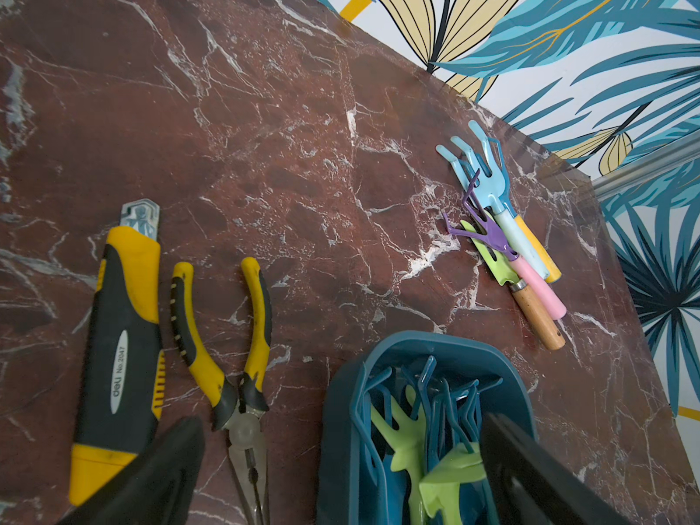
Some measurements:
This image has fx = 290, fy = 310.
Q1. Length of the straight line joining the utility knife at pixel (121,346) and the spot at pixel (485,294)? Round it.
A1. 35 cm

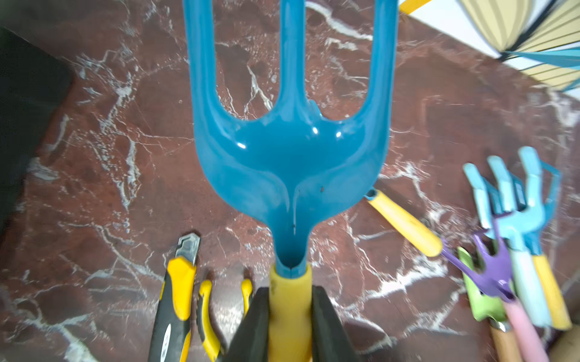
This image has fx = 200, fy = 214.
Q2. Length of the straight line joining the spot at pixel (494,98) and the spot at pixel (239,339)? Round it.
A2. 38 cm

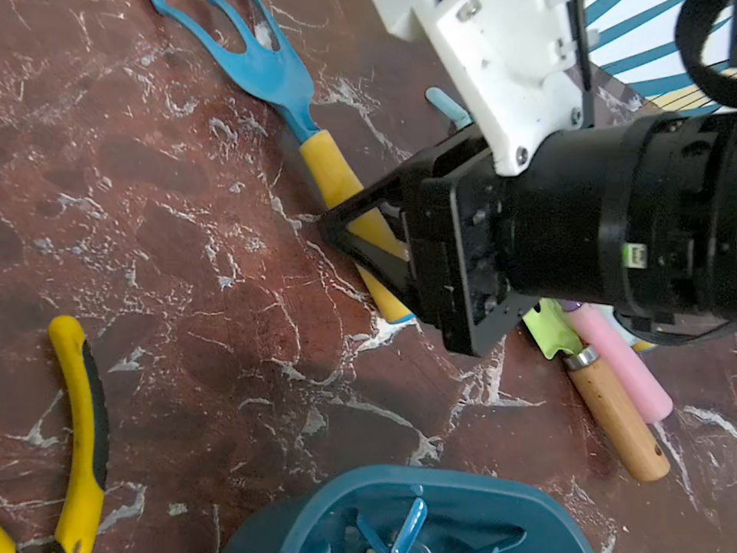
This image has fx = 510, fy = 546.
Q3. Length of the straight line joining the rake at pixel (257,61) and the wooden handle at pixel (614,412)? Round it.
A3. 31 cm

